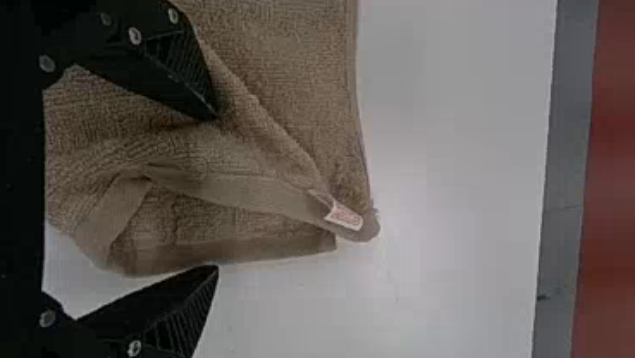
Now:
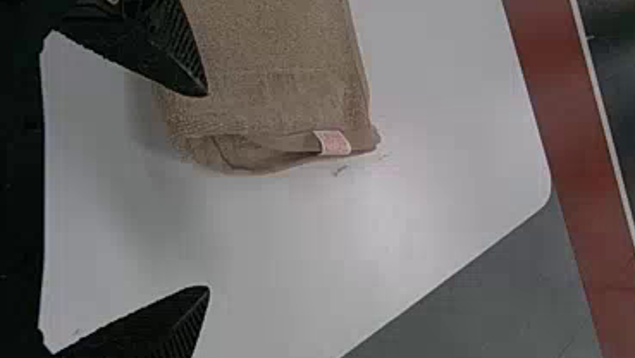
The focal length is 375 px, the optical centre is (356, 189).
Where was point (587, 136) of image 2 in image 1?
[634, 246]
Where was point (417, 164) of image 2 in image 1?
out of view
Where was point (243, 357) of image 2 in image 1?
out of view
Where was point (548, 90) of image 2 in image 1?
[608, 184]
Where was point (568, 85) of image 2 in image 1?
[634, 185]
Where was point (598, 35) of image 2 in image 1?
out of view
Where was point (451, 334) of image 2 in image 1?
out of view
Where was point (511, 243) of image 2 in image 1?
hidden
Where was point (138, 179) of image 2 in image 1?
out of view
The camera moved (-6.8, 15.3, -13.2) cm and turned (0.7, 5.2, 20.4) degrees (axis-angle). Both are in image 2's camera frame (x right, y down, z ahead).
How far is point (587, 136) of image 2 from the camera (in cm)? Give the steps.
Match in image 1: (634, 246)
Lens distortion: small
Without the rotation = (634, 246) rotated by (-0.7, -5.2, -20.4) degrees = (588, 158)
Parallax in y = 158 - 136 = 22 px
Pixels from centre = 158 - 189 = -31 px
Depth = (focal length × move down - pixels from centre × move ahead) / parallax = (375 × 15.3 - (-31) × (-13.2)) / 22 = (5737.5 - 409.2) / 22 = 5328.3 / 22 = 242.2 cm
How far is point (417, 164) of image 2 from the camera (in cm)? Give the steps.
Match in image 1: out of view, so can't triangulate
Estimated depth ≈ 35.8 cm
